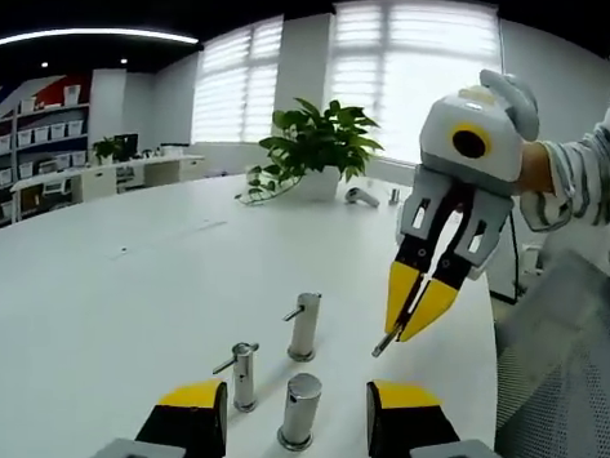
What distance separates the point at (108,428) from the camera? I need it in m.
0.12
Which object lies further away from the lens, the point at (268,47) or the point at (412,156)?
point at (268,47)
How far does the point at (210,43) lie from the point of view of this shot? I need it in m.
3.44
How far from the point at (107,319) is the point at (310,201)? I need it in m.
0.75
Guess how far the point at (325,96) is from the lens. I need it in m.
2.63
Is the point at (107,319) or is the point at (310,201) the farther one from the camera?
point at (310,201)
